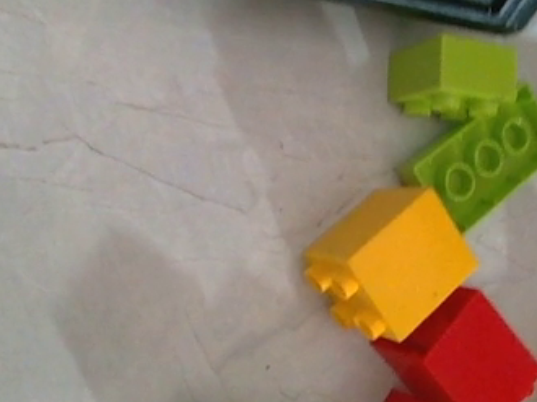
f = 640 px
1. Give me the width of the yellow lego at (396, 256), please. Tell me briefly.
A gripper closing on the yellow lego at (396, 256) needs an opening of about 2.0 in.
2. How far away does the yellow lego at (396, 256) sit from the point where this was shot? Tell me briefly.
The z-distance from the camera to the yellow lego at (396, 256) is 7.7 in.
